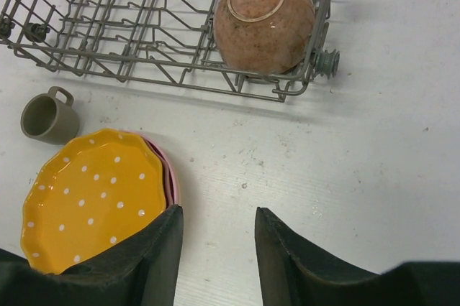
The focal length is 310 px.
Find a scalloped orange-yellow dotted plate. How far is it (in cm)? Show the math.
Pixel: (95, 197)
Opposite edges: (22, 232), (156, 157)
Size in the image = sqrt((156 - 22)^2 + (232 - 157)^2) = 154 px
Real size ≈ 19.1 cm
Depth = focal length * real size / size in the image = 310 * 19.1 / 154 = 38.4 cm
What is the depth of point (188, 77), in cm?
43.7
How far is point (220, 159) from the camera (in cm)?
39.6
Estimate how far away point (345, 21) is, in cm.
38.8
